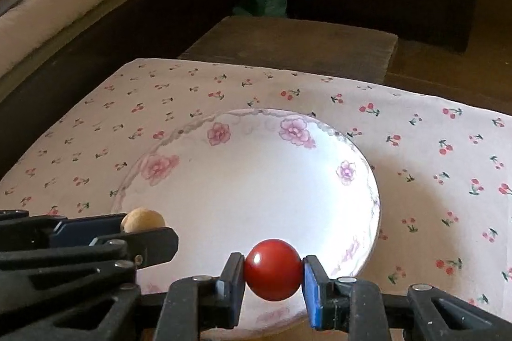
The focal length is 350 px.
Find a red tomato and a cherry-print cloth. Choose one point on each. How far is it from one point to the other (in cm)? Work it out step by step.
Red tomato: pixel (274, 269), depth ≈ 13.4 cm
Cherry-print cloth: pixel (493, 212), depth ≈ 22.7 cm
Offset in the image plane ≈ 17.0 cm
Depth offset = 22.7 - 13.4 = 9.3 cm
Total distance = √(offset in the image plane² + depth offset²) = √(17.0² + 9.3²) = 19.4 cm
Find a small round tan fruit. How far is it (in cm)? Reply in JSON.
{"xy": [142, 219], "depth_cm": 17.9}
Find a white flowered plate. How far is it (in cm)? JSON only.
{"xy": [238, 179], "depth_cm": 27.1}
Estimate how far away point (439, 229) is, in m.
0.228
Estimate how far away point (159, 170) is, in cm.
26.7
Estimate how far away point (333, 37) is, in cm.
43.7
